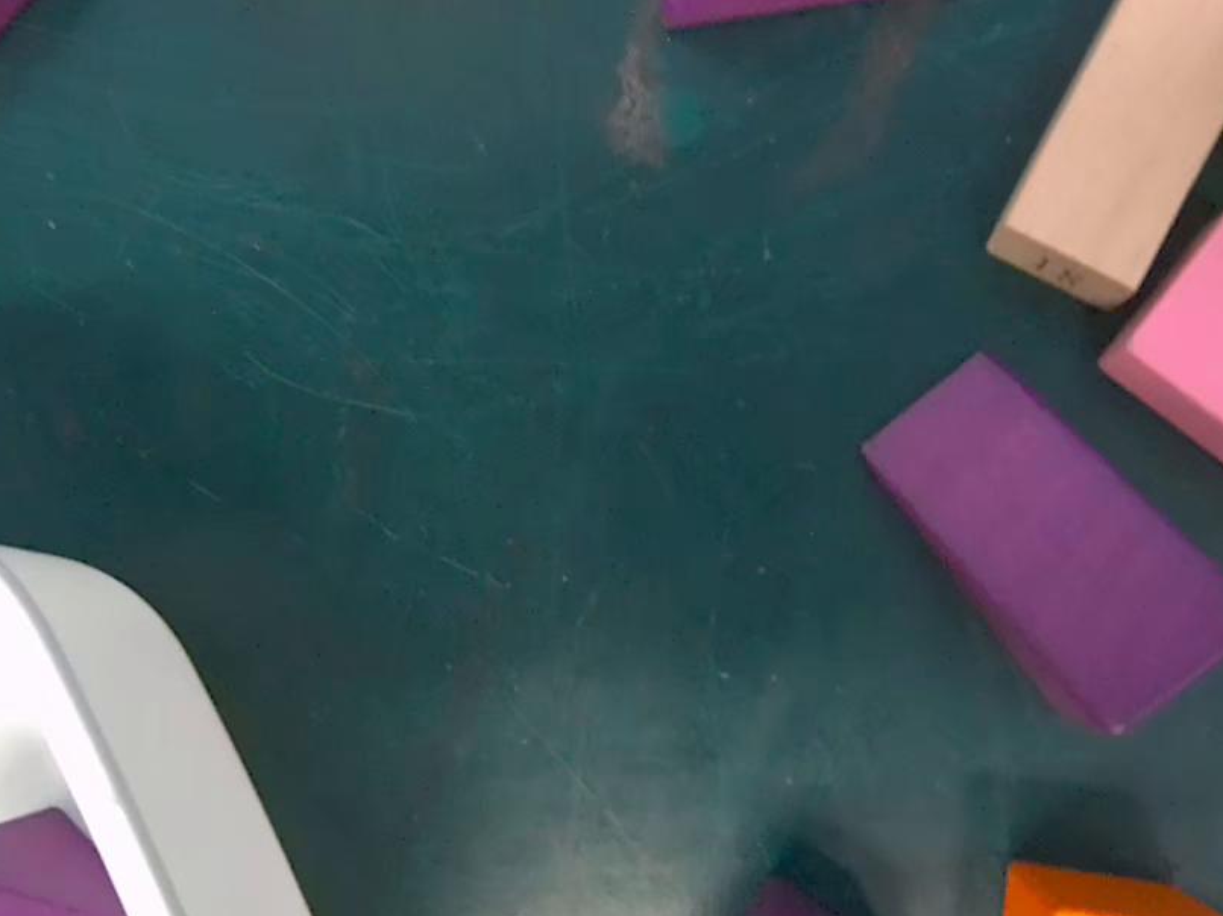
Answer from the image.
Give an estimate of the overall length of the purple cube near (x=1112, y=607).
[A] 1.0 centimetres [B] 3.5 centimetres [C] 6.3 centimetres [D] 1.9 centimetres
[C] 6.3 centimetres

